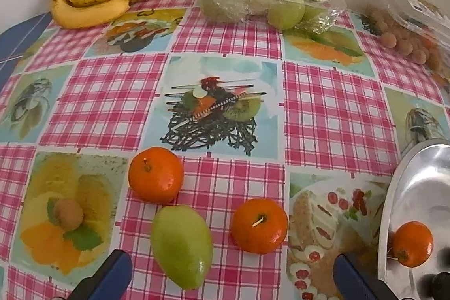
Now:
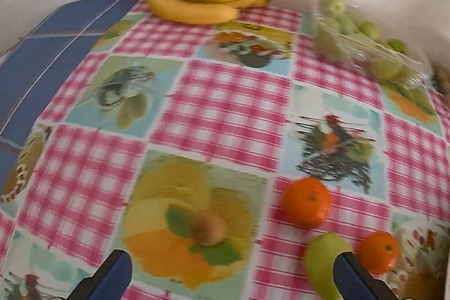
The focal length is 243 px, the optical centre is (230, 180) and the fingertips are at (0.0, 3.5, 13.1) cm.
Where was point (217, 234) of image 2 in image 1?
[71, 219]
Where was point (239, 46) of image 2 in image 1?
[125, 35]
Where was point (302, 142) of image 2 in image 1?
[170, 113]
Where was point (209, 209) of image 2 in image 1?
[76, 197]
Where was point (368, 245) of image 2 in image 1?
[238, 216]
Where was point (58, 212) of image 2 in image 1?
out of view
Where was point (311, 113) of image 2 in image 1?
[186, 81]
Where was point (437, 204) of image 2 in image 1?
[369, 156]
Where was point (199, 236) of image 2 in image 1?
[61, 224]
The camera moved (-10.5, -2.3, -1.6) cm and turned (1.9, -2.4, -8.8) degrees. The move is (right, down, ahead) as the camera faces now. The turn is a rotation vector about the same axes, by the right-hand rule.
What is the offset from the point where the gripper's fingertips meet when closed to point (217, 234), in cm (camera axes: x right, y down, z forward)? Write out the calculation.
Same point in image 1: (71, 219)
Lens distortion: too large to triangulate
Estimated depth ≈ 16.9 cm
Right of the camera = (x - centre x) × depth / focal length = (217 - 230) × 16.9 / 243 = -0.9 cm
Down from the camera = (y - centre y) × depth / focal length = (234 - 180) × 16.9 / 243 = 3.8 cm
Offset = (right, down, depth) - fingertips = (-0.9, 3.8, 16.9) - (0.0, 3.5, 13.1) = (-0.9, 0.3, 3.8) cm
Between the fingers? no
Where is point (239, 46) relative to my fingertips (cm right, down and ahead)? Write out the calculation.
Same point in image 1: (125, 35)
Lens distortion: too large to triangulate
Estimated depth ≈ 27.8 cm
Right of the camera ≈ 1.1 cm
Down from the camera ≈ -17.3 cm
Offset = (right, down, depth) - fingertips = (1.1, -17.3, 27.8) - (0.0, 3.5, 13.1) = (1.1, -20.8, 14.7) cm
Between the fingers? no
